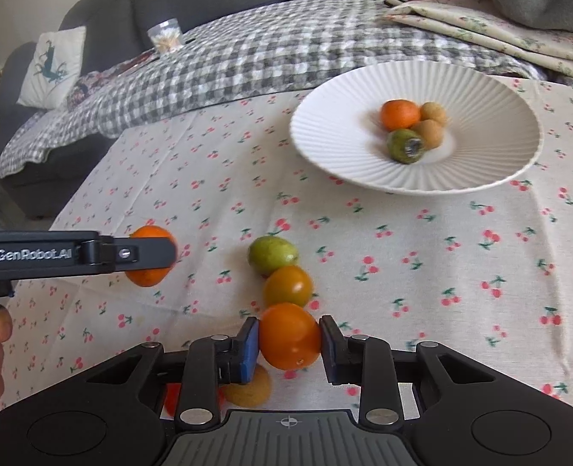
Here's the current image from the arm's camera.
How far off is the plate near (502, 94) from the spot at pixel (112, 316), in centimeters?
41.5 cm
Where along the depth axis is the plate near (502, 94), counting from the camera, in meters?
0.229 m
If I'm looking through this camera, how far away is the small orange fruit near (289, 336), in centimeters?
12.3 cm
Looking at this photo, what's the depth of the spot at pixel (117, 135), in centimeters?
55.0 cm
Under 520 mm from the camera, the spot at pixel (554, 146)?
yep
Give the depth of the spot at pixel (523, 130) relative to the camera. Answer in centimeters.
19.5 cm
